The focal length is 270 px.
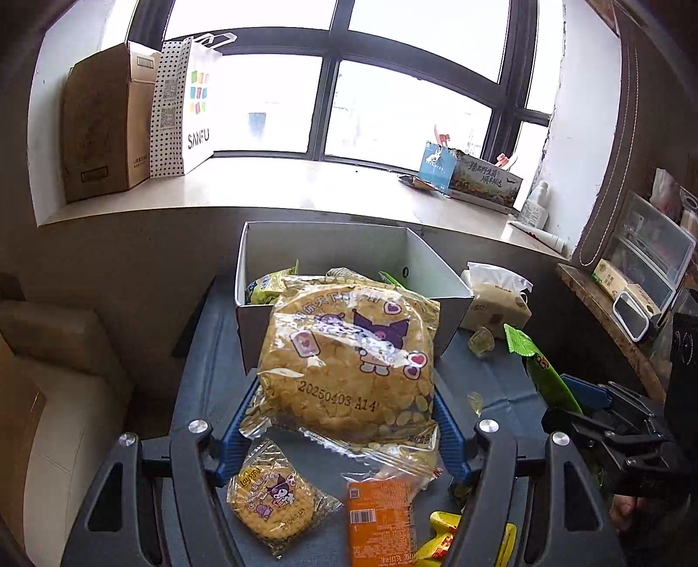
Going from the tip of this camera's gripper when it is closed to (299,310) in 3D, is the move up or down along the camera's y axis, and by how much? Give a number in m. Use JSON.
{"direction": "up", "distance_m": 0.031}

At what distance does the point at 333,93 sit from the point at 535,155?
77.8 centimetres

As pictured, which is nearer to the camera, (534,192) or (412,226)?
(412,226)

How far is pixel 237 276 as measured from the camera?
0.274 meters

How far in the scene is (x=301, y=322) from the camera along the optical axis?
113mm

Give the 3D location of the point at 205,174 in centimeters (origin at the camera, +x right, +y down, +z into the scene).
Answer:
(-35.6, -32.8, 56.8)

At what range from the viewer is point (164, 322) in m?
0.521

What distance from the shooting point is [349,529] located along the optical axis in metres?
0.179

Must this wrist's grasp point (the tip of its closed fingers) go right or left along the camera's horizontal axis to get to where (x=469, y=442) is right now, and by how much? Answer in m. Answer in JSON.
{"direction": "right", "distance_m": 0.039}

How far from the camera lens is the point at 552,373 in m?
0.116

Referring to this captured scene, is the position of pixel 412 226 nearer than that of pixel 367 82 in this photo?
Yes

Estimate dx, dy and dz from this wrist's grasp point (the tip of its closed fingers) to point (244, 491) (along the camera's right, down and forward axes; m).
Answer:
(-0.091, 0.138, 0.056)

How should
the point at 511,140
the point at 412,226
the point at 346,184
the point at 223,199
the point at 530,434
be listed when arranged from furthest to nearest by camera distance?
1. the point at 511,140
2. the point at 346,184
3. the point at 412,226
4. the point at 223,199
5. the point at 530,434

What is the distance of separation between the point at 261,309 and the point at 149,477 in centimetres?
19.8

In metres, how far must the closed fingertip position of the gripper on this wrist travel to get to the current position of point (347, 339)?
0.033

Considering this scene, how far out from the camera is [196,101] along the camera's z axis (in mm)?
513

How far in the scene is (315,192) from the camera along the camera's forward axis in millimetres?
528

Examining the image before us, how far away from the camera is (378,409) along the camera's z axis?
0.293ft

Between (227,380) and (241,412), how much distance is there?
0.253m

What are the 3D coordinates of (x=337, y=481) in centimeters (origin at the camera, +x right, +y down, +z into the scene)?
(-0.7, 18.4, 23.1)

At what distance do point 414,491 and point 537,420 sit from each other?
25.7 cm

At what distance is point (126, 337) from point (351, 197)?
0.669 metres

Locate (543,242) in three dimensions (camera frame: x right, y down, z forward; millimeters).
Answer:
(615, -185, 646)

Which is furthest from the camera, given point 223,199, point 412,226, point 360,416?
point 412,226

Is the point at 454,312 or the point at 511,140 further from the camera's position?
the point at 511,140

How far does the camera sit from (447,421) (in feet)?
0.268

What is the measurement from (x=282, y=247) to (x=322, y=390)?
36.8cm
